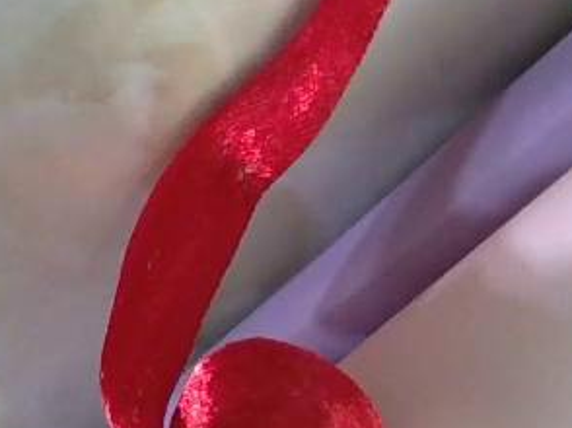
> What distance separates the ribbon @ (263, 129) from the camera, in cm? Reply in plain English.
It's 9.9 cm away.
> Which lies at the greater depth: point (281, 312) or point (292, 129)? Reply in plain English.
That would be point (281, 312).
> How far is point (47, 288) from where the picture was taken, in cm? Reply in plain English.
The camera is 9.9 cm from point (47, 288).
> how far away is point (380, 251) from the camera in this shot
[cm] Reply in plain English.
12.3 cm or so.
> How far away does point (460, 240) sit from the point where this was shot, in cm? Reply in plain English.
The camera is 11.9 cm from point (460, 240).
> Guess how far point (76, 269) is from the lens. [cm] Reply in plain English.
Approximately 10.1 cm.
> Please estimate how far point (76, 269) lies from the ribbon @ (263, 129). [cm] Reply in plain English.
Looks like 3.1 cm.
